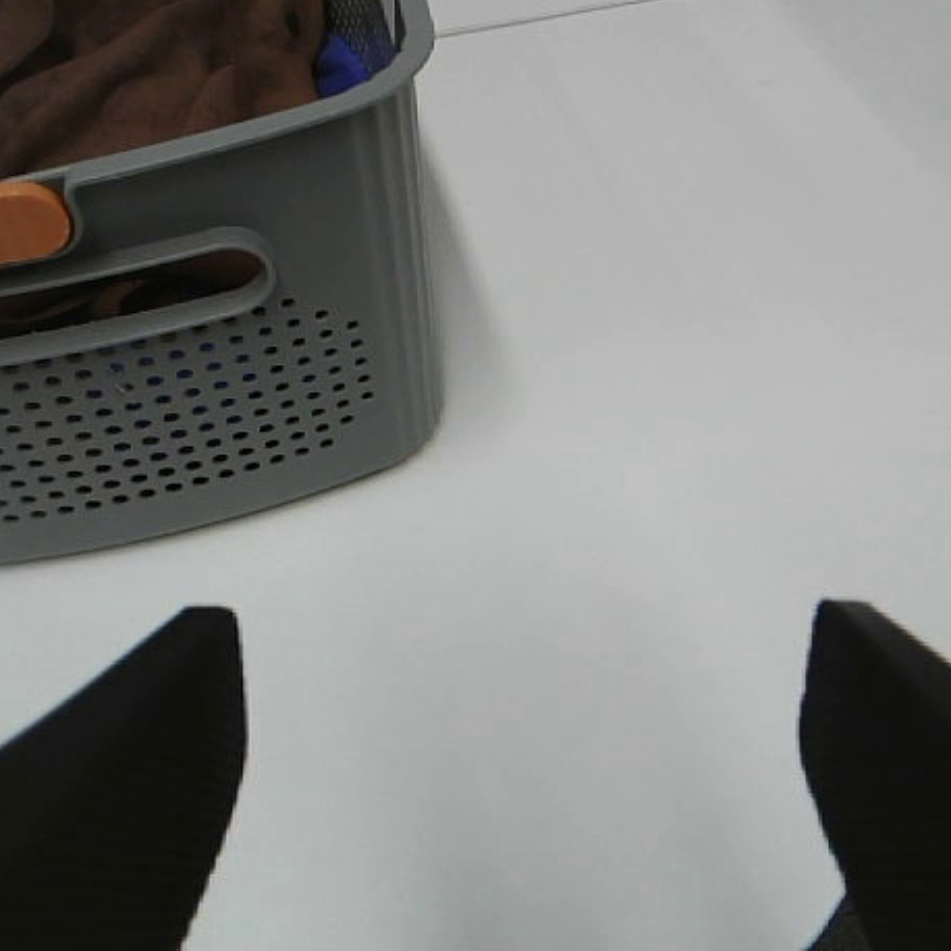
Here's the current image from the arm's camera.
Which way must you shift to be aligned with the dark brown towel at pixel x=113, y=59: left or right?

left

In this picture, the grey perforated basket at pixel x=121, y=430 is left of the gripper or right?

left

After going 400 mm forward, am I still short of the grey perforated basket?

no

